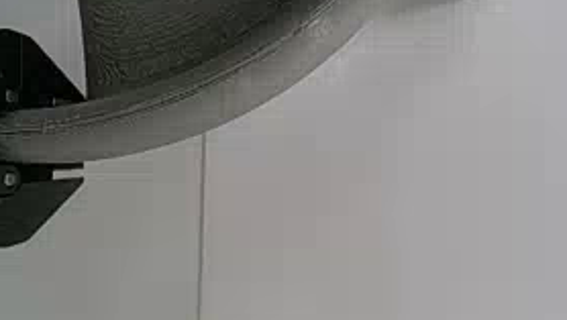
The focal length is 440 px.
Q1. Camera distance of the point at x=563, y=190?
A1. 30 centimetres

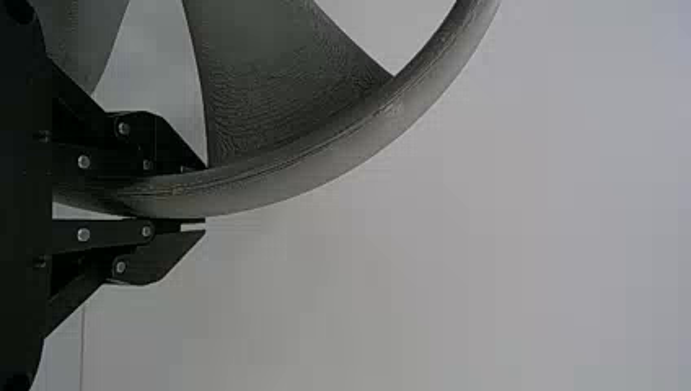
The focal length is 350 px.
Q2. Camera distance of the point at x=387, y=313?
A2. 29 centimetres

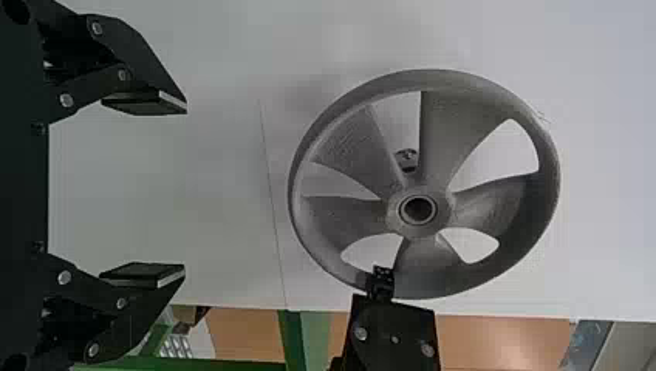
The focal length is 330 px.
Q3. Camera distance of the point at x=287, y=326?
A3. 64 centimetres

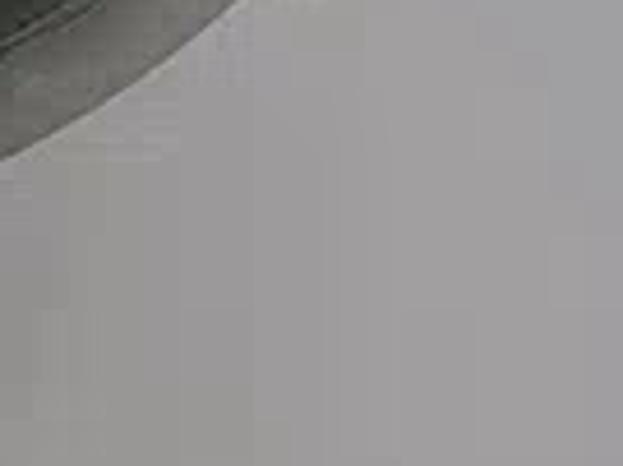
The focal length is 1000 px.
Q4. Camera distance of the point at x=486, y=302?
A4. 31 centimetres

